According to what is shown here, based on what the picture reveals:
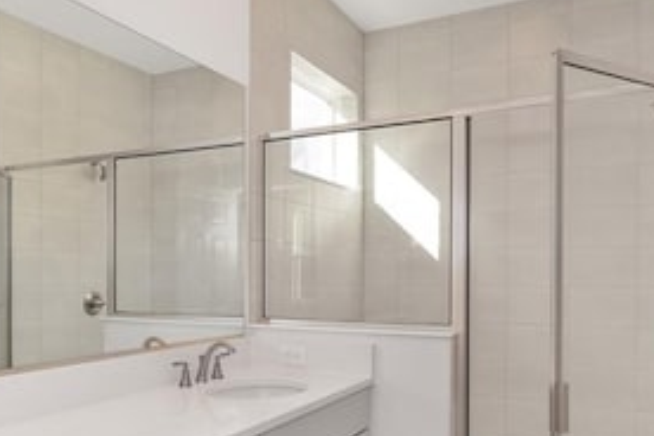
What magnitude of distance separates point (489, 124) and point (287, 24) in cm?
107

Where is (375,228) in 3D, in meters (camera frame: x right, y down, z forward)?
(0.20, 0.06, 2.78)

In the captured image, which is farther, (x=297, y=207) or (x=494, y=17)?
(x=494, y=17)

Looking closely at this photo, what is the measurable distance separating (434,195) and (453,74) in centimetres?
134

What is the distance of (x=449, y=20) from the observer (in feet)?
12.2

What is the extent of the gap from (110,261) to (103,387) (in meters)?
0.41

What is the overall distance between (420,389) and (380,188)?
0.88m

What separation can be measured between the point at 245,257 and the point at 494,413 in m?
1.43

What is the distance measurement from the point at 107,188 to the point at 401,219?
1.22 meters

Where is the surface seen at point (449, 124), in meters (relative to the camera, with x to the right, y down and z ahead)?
(0.44, -0.33, 2.46)

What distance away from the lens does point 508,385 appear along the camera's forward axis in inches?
121

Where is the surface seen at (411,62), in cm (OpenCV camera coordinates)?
(45, -85, 378)

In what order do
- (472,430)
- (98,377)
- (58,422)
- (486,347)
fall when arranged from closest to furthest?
1. (58,422)
2. (98,377)
3. (472,430)
4. (486,347)

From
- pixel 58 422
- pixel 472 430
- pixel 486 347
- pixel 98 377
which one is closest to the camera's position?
pixel 58 422

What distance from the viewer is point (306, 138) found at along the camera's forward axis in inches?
108

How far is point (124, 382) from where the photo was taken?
1.91m

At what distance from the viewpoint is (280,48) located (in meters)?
3.00

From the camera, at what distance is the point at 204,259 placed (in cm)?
244

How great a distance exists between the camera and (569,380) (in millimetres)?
1758

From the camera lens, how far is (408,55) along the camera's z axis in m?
3.79

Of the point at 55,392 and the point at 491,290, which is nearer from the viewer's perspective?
the point at 55,392

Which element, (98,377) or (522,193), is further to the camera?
(522,193)

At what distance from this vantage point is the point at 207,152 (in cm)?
246
